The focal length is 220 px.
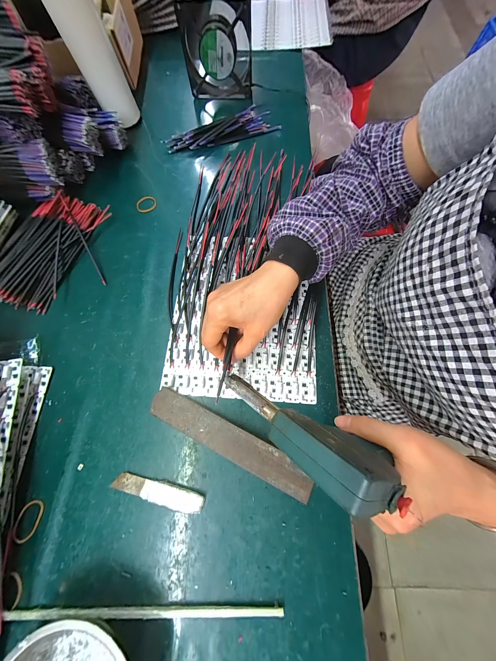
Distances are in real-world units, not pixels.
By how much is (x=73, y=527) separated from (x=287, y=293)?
344 millimetres

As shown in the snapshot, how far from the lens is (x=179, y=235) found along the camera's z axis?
1.169ft

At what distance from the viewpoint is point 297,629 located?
0.208 metres

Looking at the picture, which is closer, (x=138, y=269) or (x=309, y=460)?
(x=309, y=460)

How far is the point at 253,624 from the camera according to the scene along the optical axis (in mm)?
210

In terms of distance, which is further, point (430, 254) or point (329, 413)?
point (329, 413)

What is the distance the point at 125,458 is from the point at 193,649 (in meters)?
0.183

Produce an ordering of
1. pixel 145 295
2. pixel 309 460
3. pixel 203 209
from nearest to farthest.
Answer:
pixel 309 460 < pixel 145 295 < pixel 203 209

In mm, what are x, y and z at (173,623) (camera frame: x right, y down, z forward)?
(-72, 283, 212)

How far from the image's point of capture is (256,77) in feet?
1.470

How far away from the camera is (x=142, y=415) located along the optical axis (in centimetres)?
27.4

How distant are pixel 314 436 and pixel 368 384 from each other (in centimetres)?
21.3

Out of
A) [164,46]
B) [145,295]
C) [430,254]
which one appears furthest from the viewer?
[164,46]

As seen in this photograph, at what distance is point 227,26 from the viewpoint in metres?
0.364

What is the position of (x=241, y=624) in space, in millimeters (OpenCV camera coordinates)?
(-6, 281, 210)

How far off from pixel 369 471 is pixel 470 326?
0.138 metres

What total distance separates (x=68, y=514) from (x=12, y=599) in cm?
7.9

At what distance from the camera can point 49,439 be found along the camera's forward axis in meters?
0.267

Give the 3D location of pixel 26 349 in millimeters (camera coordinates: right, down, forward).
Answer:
(-301, 26, 299)

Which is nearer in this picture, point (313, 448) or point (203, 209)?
point (313, 448)

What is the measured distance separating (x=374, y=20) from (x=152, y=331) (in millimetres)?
1148

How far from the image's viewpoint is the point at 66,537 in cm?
23.7

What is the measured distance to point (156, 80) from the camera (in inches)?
18.32
